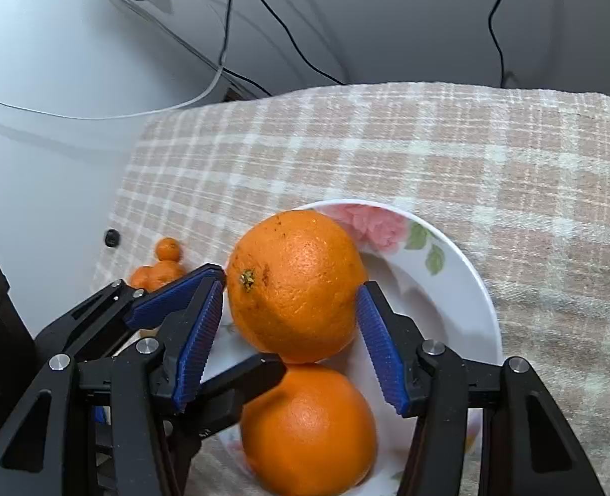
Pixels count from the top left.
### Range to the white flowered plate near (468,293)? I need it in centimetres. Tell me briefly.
The distance from the camera to the white flowered plate near (468,293) is 12.1 cm.

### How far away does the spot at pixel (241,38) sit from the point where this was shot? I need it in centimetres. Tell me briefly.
From the lens, the spot at pixel (241,38) is about 38.0 cm away.

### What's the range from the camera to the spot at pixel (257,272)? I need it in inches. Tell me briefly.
The distance between the lens and the spot at pixel (257,272) is 4.9 in.

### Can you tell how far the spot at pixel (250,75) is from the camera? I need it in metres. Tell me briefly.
The range from the camera to the spot at pixel (250,75) is 0.481 m.

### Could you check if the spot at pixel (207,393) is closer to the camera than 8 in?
yes

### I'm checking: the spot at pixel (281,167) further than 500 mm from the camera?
no

